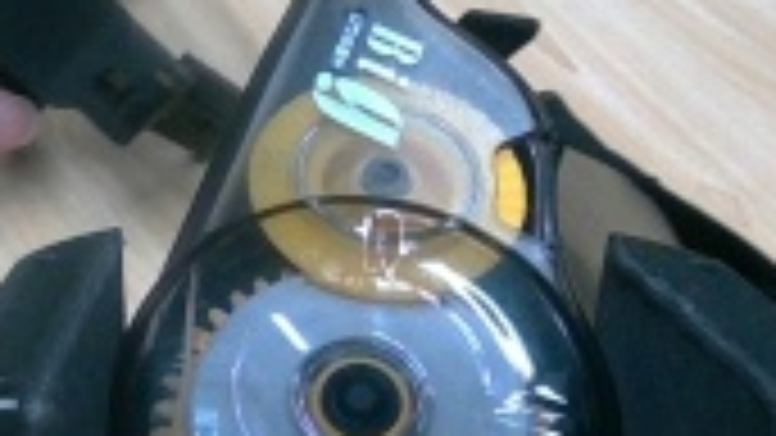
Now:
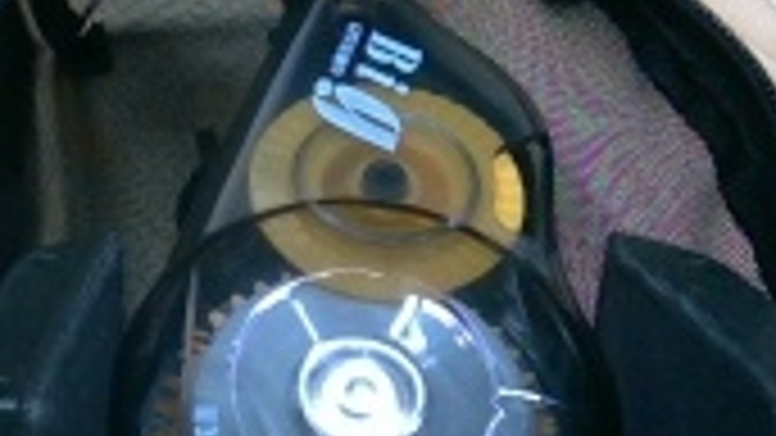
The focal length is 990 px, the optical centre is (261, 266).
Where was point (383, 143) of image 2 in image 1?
moved
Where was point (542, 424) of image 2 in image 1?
moved
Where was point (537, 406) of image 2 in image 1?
moved
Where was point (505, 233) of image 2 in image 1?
moved
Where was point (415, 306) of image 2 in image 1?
moved
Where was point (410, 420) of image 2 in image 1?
moved
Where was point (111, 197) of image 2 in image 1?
hidden
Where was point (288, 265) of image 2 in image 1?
moved
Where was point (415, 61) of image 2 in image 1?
moved
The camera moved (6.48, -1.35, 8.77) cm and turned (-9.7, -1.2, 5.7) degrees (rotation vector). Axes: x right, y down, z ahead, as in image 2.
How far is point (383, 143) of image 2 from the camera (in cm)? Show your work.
In image 1: it moved, so can't triangulate
Depth: about 10.0 cm
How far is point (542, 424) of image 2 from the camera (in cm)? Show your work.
In image 1: it moved, so can't triangulate
Depth: about 8.7 cm
